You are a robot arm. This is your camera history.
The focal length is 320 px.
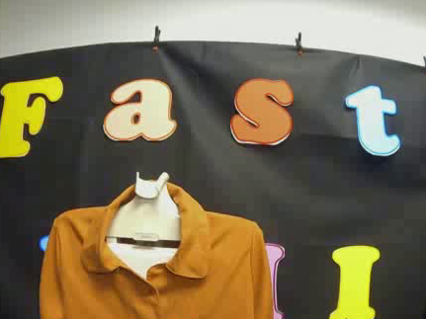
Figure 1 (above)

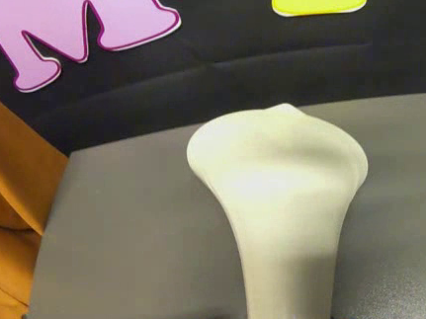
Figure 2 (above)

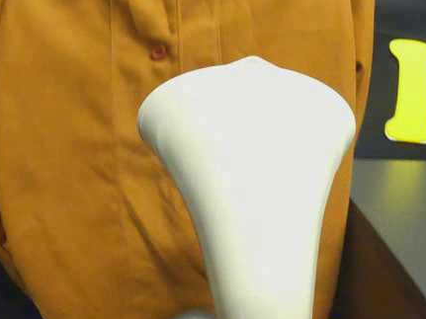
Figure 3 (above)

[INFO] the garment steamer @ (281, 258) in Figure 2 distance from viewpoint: 15.5 centimetres
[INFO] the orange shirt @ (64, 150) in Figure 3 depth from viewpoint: 28.0 centimetres
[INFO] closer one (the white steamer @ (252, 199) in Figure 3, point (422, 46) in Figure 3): the white steamer @ (252, 199) in Figure 3
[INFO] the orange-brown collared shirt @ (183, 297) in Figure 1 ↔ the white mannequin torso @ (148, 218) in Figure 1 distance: 17.0 centimetres
